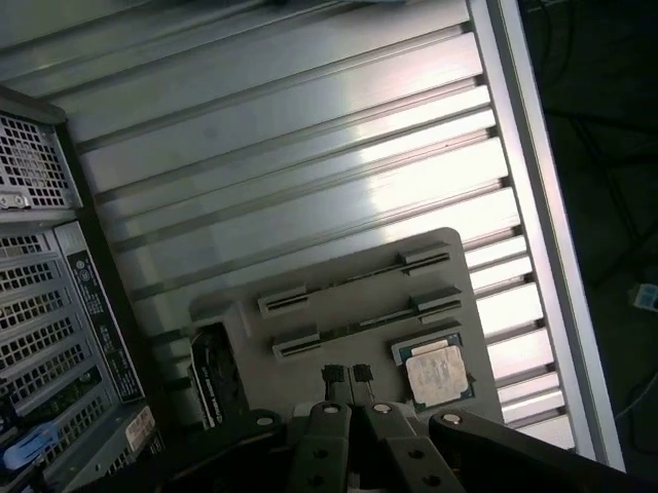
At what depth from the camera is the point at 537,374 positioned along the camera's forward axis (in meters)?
0.336

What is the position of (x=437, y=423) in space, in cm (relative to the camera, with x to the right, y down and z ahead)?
(2.7, 4.3, 10.0)

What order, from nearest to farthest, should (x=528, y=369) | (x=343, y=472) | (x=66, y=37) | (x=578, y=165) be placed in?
1. (x=343, y=472)
2. (x=66, y=37)
3. (x=528, y=369)
4. (x=578, y=165)

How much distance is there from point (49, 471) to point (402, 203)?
11.02 inches

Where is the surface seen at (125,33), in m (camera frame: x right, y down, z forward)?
(-0.148, -0.160, 0.293)

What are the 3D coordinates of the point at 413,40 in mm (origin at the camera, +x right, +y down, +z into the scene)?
(64, -158, 301)

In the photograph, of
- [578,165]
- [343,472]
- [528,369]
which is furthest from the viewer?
[578,165]

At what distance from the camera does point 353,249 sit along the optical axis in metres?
0.315

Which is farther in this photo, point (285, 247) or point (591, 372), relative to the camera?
point (591, 372)

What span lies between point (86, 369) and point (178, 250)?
0.104 meters

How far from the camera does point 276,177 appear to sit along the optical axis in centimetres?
30.8

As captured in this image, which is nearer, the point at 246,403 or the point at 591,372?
the point at 246,403

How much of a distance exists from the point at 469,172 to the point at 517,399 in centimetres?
19.3

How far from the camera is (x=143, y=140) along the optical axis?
302 mm

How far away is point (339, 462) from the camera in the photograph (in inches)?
3.15

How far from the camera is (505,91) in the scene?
0.308 m

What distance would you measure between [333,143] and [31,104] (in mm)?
204

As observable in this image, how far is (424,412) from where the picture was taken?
12.39 inches

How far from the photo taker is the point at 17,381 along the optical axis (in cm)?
22.5

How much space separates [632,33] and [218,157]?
1.308m

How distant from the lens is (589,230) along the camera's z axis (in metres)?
1.121

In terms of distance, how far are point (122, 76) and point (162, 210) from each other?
0.335 ft
